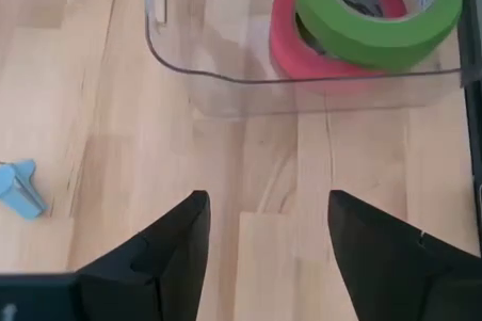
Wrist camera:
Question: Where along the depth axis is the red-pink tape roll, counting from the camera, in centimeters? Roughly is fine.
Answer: 30

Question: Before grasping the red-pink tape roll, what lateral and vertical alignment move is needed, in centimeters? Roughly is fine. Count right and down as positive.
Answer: (4, -2)

